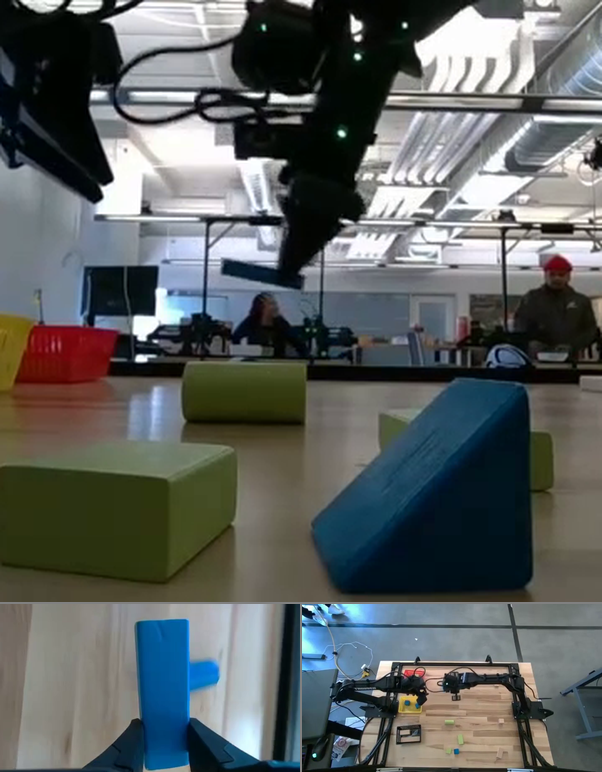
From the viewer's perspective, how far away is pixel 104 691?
0.652 ft

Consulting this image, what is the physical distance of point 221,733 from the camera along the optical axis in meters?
0.255

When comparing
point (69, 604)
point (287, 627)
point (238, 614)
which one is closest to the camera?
point (69, 604)

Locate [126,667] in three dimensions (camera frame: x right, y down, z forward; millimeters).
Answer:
(-25, -21, 208)

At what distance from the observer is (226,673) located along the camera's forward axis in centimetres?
25.9

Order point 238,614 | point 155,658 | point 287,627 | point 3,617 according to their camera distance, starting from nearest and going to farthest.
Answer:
point 155,658, point 3,617, point 238,614, point 287,627

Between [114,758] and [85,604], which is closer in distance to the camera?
[114,758]

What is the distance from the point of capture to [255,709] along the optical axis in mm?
278

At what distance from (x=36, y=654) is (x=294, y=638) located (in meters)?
0.329

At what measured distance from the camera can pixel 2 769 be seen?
0.168m

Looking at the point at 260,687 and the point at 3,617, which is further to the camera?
the point at 260,687

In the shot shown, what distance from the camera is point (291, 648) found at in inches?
11.37

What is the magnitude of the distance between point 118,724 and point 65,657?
3.25 inches

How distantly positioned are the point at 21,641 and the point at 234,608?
248 mm

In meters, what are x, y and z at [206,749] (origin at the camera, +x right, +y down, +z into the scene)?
(0.021, 0.022, 0.072)

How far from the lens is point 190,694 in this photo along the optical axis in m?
0.238

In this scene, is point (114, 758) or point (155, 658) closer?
point (114, 758)

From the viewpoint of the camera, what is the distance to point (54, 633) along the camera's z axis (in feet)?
0.595

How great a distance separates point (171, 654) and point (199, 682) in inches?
4.91

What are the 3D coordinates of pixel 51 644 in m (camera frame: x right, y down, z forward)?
(-0.090, -0.040, 0.180)

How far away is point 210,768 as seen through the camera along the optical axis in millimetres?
67

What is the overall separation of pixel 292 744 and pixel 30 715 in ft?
1.089

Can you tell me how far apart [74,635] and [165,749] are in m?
0.143
